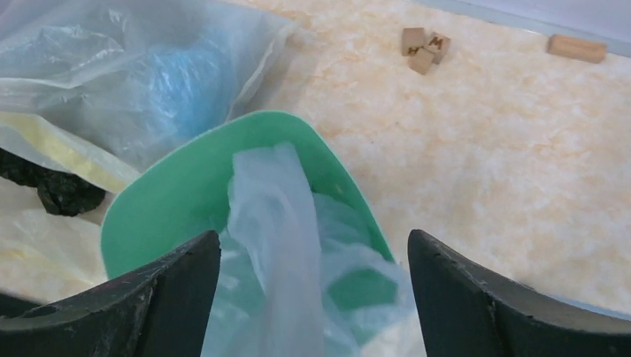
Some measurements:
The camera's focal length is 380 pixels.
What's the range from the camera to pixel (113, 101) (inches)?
About 18.4 inches.

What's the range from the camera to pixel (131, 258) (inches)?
About 12.9 inches.

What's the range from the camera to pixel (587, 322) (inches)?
About 2.5 inches.

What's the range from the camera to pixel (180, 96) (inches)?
About 18.3 inches.

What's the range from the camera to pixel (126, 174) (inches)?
About 20.4 inches.

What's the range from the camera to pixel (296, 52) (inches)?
About 24.2 inches.

